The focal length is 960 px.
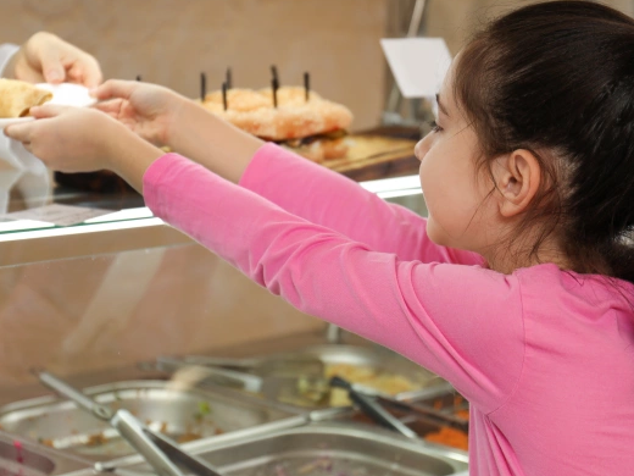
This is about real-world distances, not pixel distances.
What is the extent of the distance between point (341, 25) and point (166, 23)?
343 millimetres

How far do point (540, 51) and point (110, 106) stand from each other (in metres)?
0.48

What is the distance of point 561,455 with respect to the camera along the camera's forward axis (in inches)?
34.2

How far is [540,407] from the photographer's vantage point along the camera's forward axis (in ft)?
2.80

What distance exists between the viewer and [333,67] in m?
1.73

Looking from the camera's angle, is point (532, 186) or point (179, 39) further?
point (179, 39)

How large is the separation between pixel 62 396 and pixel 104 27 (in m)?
0.81

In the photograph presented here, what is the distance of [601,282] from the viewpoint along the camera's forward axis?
0.89 m

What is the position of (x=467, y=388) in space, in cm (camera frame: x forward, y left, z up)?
(87, -13, -13)

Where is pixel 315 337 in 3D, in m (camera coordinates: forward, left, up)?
(1.75, 0.00, -0.18)

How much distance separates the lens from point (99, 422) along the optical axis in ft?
4.52

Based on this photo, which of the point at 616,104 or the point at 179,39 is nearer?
the point at 616,104

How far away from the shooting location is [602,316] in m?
0.87

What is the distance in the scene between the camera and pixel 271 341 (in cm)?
168

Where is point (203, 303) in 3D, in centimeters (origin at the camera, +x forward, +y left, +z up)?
(148, 18, -10)

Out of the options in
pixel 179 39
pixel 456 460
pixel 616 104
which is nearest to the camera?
pixel 616 104

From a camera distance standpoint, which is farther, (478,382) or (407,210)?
(407,210)

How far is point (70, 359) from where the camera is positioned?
4.63ft

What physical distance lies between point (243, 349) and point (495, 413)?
796 millimetres

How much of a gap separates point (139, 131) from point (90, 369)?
486mm

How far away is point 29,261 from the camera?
3.16 ft

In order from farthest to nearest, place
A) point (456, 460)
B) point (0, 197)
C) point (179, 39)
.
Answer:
point (179, 39)
point (456, 460)
point (0, 197)

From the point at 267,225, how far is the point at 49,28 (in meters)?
1.17
